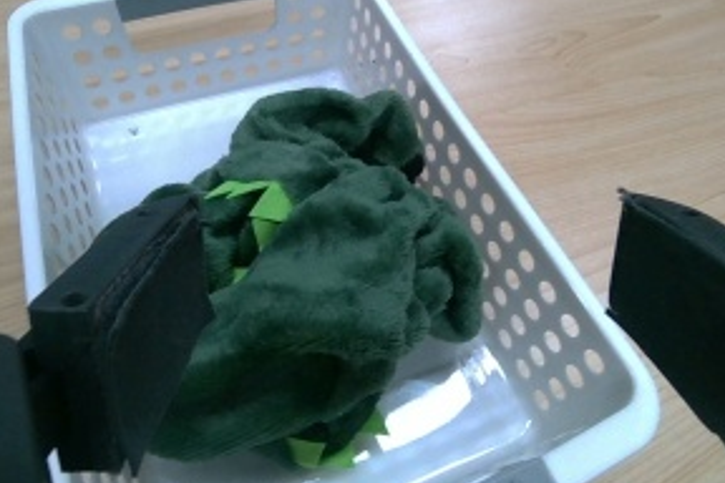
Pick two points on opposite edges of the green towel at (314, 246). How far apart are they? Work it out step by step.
Real size ≈ 14.6 cm
Edges: (311, 91), (318, 441)
Apparent size = √((318 - 311)² + (441 - 91)²) = 350 px
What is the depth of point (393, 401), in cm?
23.1
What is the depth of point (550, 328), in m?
0.204
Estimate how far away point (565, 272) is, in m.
0.190
